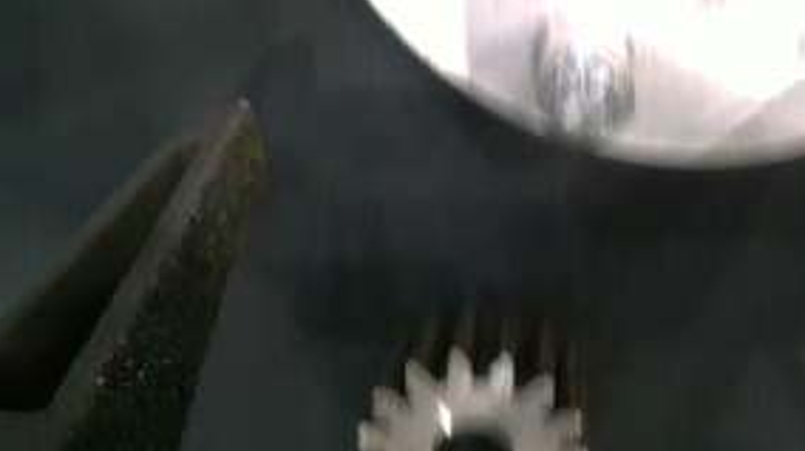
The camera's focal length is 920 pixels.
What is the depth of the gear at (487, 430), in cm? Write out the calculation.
Actual span ~ 4.1 cm
Edges: (360, 439), (581, 425)
Span in the image = sqrt((581 - 360)**2 + (439 - 425)**2) = 221 px
Depth = focal length * actual span / span in the image = 920 * 4.1 / 221 = 17.1 cm
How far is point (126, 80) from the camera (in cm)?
16.9
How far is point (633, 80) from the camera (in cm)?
15.8
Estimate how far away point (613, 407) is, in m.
0.191
